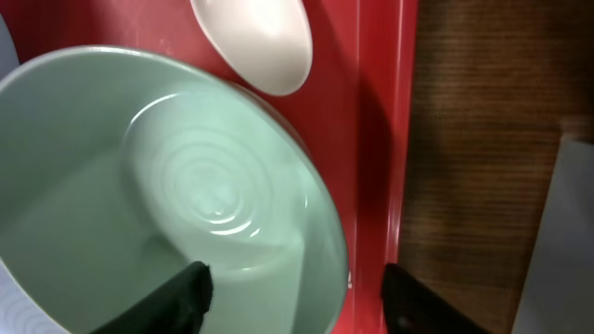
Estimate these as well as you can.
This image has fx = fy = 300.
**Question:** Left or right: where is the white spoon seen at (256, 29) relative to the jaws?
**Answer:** My answer: left.

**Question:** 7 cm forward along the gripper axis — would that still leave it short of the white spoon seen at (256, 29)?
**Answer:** Nope.

